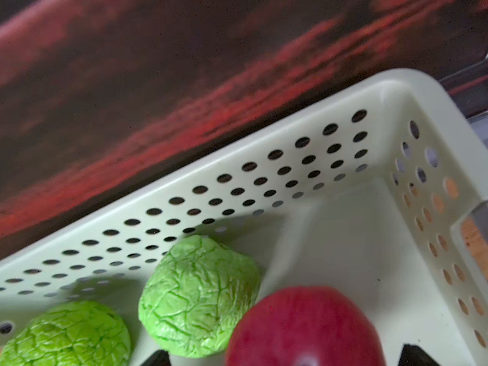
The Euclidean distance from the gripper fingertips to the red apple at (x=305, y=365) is 1.2 centimetres.
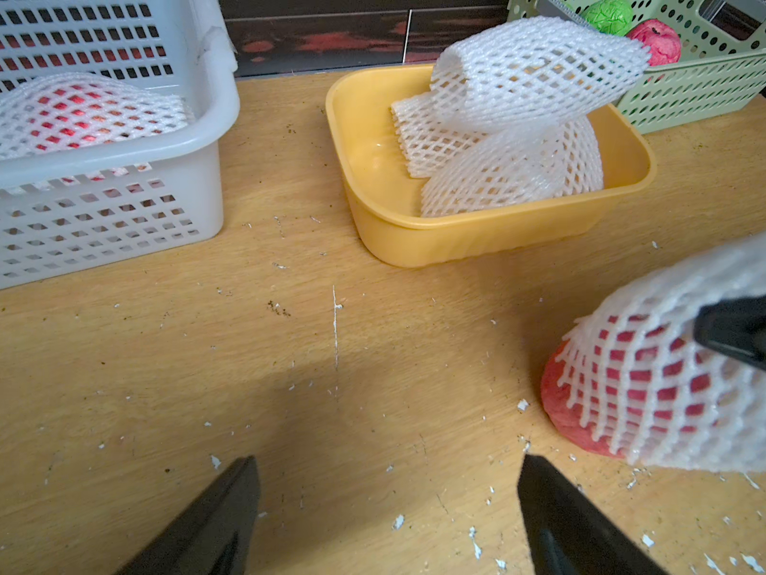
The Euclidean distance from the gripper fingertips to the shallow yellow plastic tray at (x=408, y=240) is 14.6 centimetres.
